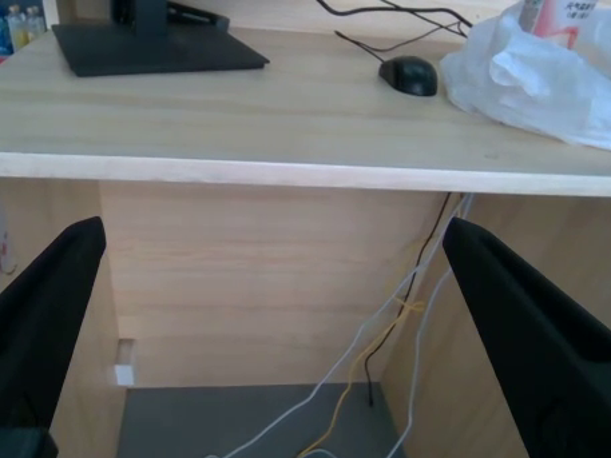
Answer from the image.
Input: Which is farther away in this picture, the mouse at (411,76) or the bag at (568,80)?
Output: the mouse
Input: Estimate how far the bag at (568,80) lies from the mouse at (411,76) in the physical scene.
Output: approx. 16.5 centimeters
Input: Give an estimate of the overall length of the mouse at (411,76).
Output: approx. 6.6 centimeters
